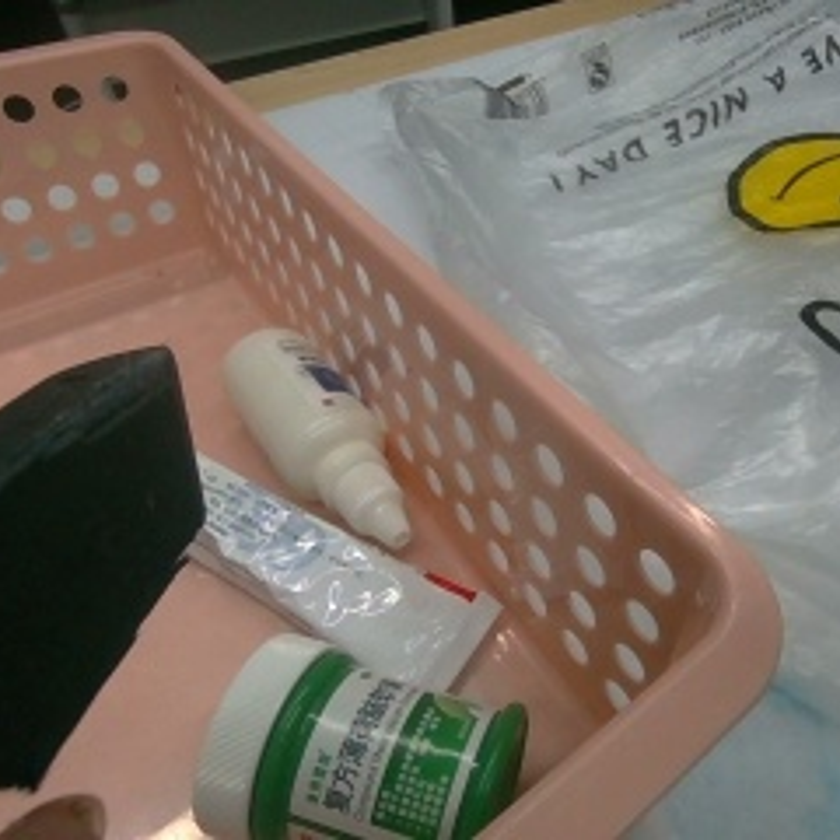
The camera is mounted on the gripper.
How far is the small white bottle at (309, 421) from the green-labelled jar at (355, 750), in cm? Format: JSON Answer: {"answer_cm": 9.5}
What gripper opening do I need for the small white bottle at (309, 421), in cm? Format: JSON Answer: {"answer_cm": 3.0}
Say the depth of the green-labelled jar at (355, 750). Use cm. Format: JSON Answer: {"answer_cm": 13.8}
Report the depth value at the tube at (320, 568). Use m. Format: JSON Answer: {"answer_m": 0.193}
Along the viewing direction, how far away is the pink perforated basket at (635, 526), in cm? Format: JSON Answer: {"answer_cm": 13.1}
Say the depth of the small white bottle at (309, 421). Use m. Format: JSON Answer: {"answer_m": 0.207}
